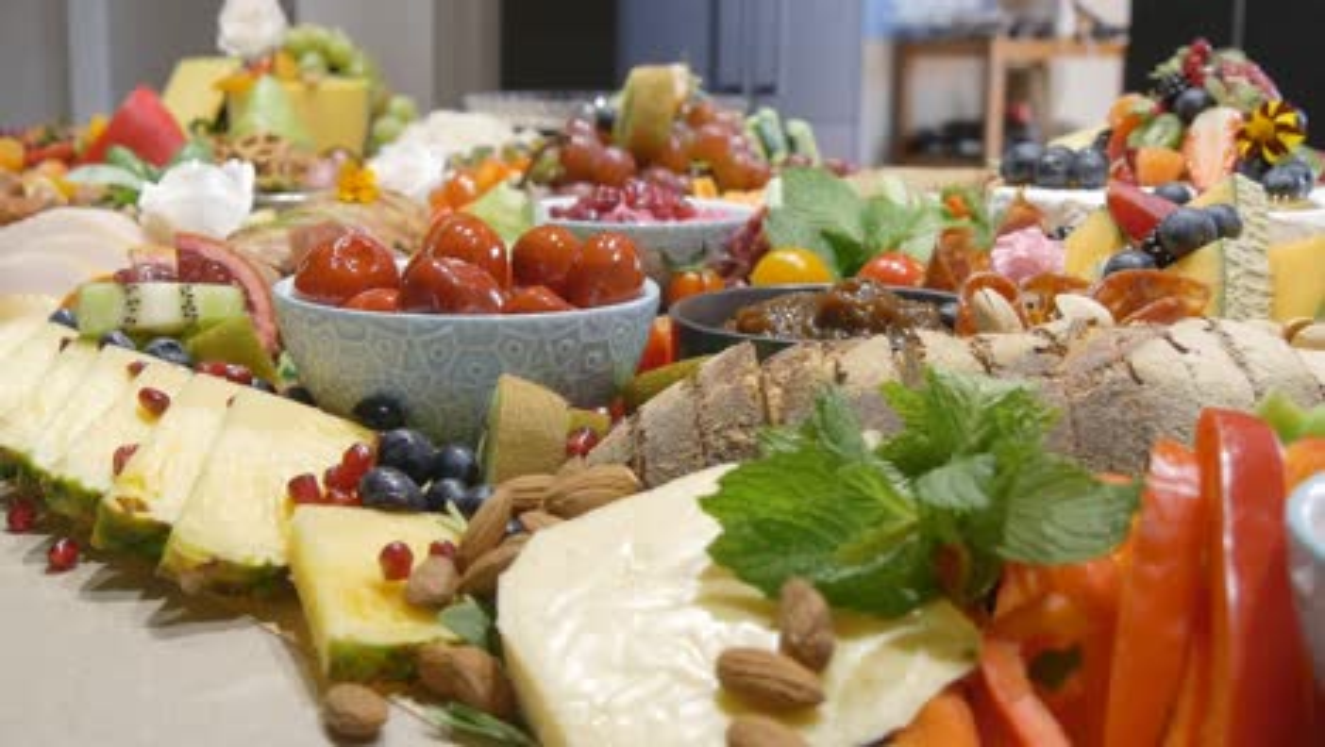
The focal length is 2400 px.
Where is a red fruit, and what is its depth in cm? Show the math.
Location: (239, 275)
Opposite edges: (179, 233), (278, 335)
Apparent size = √((278 − 179)² + (335 − 233)²) = 142 px
Physical size ≈ 5.3 cm
Depth = focal length × physical size / apparent size = 2400 × 5.3 / 142 = 89.6 cm
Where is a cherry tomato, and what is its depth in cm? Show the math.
Location: (448, 287)
Opposite edges: (403, 281), (502, 298)
Apparent size = √((502 − 403)² + (298 − 281)²) = 100 px
Physical size ≈ 3.2 cm
Depth = focal length × physical size / apparent size = 2400 × 3.2 / 100 = 76.8 cm
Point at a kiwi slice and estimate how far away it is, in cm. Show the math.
Location: (525, 431)
Opposite edges: (513, 476), (533, 383)
Apparent size = √((533 − 513)² + (476 − 383)²) = 95 px
Physical size ≈ 2.9 cm
Depth = focal length × physical size / apparent size = 2400 × 2.9 / 95 = 73.3 cm
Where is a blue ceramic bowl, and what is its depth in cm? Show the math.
Location: (460, 355)
Opposite edges: (293, 357), (641, 352)
Apparent size = √((641 − 293)² + (357 − 352)²) = 348 px
Physical size ≈ 11.2 cm
Depth = focal length × physical size / apparent size = 2400 × 11.2 / 348 = 77.2 cm
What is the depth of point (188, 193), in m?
1.066
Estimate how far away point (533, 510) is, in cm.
67.7
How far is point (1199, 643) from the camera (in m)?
0.577
